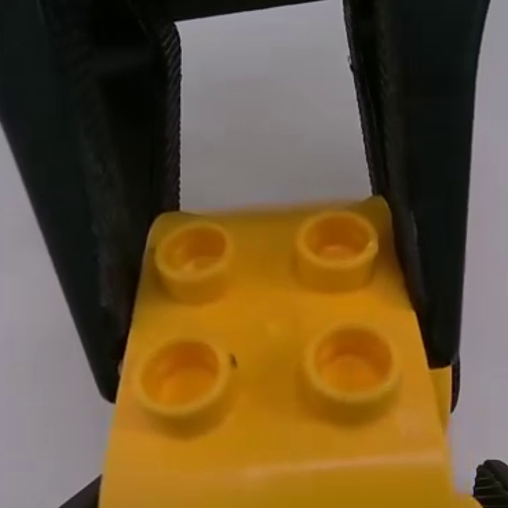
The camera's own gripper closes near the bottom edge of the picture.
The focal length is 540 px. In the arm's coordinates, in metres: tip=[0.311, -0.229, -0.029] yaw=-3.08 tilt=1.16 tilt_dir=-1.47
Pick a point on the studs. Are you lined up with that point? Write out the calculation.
Studs: at (348, 362)
Going straight down, the gripper lands at: (304, 496)
Gap right in the image ≈ 0.009 m
Gap up in the image ≈ -0.003 m
Image right, in the arm's axes = (cos(yaw), sin(yaw)) = (cos(-3.08), sin(-3.08)) = (-0.998, -0.062)
Image up, in the arm's axes = (-sin(yaw), cos(yaw)) = (0.062, -0.998)
Move = gap right × image right + gap up × image up = 0.009 × (-0.998, -0.062) + (-0.003) × (0.062, -0.998) = (-0.009, 0.002) m
New position = tip + move = (0.311, -0.229) + (-0.009, 0.002) = (0.302, -0.227) m
Distance to move = √((-0.009)² + 0.002²) = 0.009 m
Lined up (within 0.02 m)? 0.009 < 0.02, so yes
